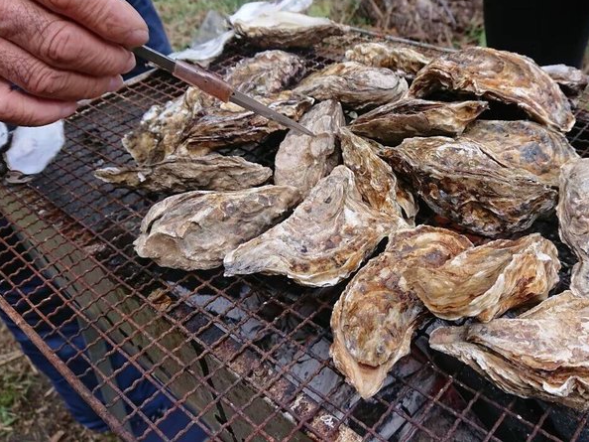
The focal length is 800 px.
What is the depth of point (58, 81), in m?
0.406
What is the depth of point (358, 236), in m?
0.421
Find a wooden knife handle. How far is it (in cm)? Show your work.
Pixel: (203, 80)
Edge pixels: (176, 66), (230, 94)
Span in pixels = sqrt((230 - 176)**2 + (94 - 66)**2) = 61 px
Physical span ~ 3.3 cm
Depth = focal length * physical span / span in pixels = 800 * 3.3 / 61 = 43.3 cm
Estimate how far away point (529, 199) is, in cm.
42.9
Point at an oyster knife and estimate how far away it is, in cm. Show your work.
Pixel: (215, 85)
Edge pixels: (136, 48), (312, 135)
Span in pixels = sqrt((312 - 136)**2 + (135 - 48)**2) = 196 px
Physical span ~ 10.7 cm
Depth = focal length * physical span / span in pixels = 800 * 10.7 / 196 = 43.7 cm
